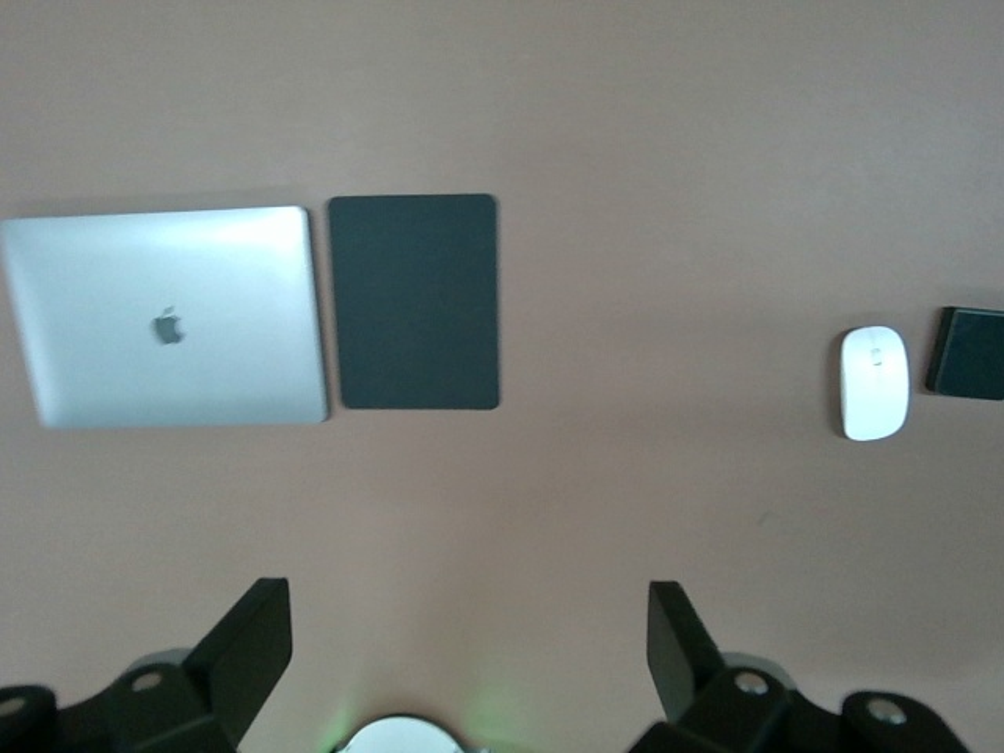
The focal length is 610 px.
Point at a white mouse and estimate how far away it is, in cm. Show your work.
Pixel: (873, 352)
Endpoints: (875, 327), (875, 438)
Size in pixels = 438 − 327 = 111 px
Physical size ≈ 10.8 cm
Distance from the camera = focal length × physical size ÷ size in pixels = 610 × 10.8 ÷ 111 = 59.4 cm
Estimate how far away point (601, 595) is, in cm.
65.7
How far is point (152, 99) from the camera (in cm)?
55.6
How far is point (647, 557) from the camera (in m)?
0.64
